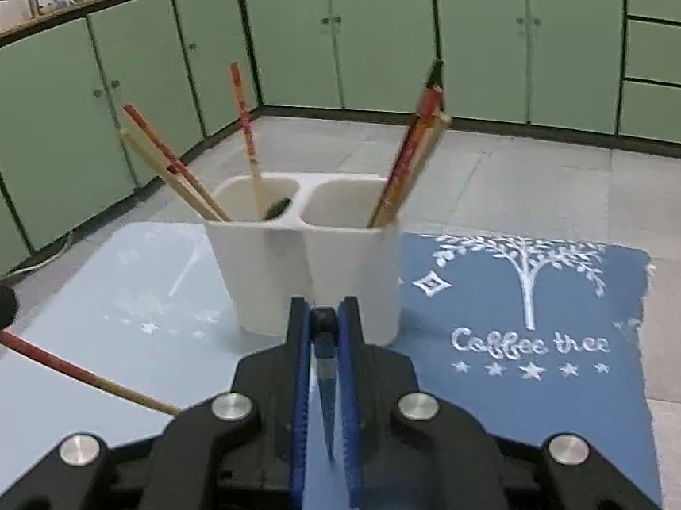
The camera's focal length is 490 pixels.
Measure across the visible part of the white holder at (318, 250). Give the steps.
Physical size ≈ 13.9 cm
Edge pixels: (217, 259), (399, 259)
Size in pixels = 399 − 217 = 182 px
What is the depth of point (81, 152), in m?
1.55
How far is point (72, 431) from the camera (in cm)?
32.7
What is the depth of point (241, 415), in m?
0.07
